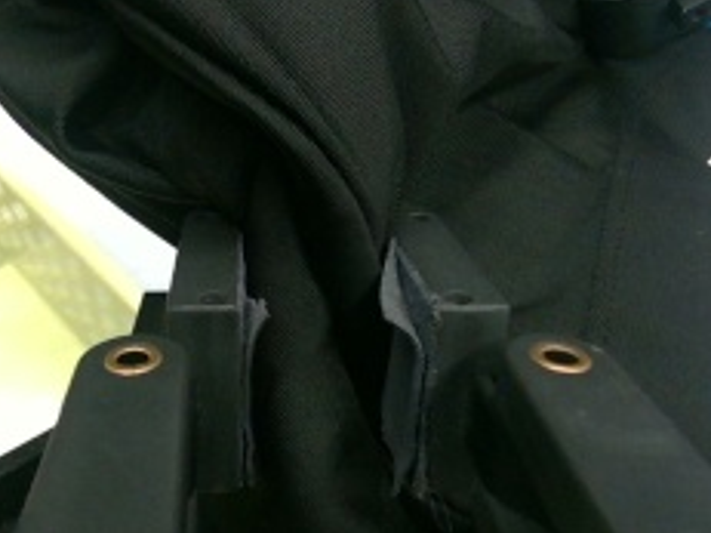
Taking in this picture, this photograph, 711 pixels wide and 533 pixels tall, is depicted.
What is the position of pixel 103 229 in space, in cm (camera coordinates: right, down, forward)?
(-11.7, -1.7, 29.8)

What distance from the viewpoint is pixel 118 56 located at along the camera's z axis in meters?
0.10

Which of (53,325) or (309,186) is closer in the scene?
(309,186)

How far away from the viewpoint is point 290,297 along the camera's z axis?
10.2cm

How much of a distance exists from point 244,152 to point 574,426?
0.207ft

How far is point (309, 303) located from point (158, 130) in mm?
37

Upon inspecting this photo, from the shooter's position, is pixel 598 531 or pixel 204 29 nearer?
pixel 598 531

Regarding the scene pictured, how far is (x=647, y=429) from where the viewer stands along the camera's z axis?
0.226ft

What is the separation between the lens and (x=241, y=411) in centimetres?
8.6

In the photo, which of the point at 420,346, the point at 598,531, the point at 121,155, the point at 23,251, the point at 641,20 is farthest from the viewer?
the point at 23,251

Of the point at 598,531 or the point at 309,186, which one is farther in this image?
the point at 309,186

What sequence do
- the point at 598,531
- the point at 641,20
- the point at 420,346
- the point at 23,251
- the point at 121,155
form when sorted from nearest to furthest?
the point at 598,531 → the point at 420,346 → the point at 121,155 → the point at 641,20 → the point at 23,251

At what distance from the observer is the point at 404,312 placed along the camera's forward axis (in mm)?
96

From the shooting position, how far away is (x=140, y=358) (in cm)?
7.5

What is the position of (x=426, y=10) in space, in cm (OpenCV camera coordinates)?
(1.2, -4.5, 12.2)

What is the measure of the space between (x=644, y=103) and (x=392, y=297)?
13.0 centimetres

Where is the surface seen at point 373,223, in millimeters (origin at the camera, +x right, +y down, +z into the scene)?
(2, -7, 106)

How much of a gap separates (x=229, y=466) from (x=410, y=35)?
7.7cm

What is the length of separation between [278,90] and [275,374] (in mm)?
41

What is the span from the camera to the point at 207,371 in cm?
8.2

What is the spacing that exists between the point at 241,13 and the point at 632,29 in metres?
0.13

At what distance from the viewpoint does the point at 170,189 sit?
0.11 m

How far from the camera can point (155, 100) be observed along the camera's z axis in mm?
104
